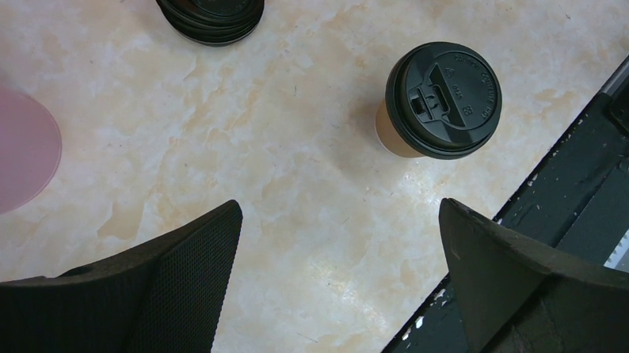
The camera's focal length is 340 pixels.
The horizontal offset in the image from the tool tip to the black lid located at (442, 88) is 73 millimetres right.
